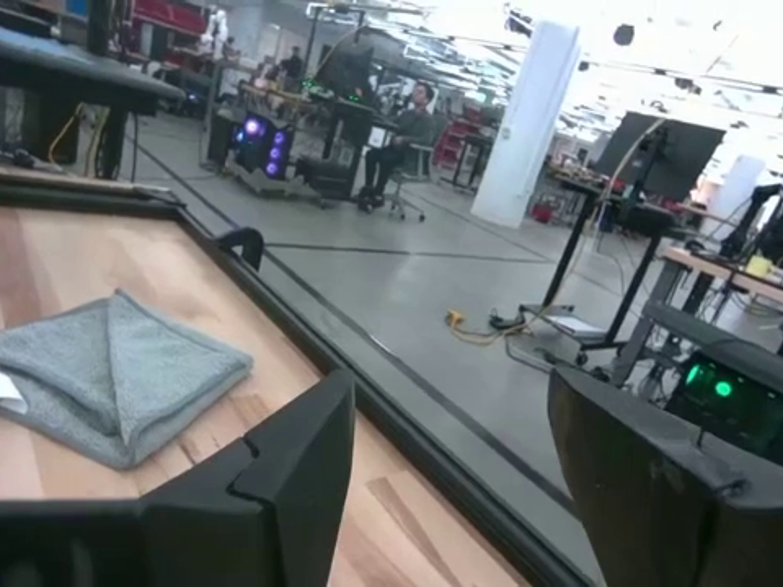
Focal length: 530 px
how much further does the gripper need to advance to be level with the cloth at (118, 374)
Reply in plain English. 22.4 cm in the pointing direction.
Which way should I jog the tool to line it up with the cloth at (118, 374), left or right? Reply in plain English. Left, no doubt.
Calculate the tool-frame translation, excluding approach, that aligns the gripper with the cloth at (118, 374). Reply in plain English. The gripper should go 20.6 cm left and 12.2 cm down.
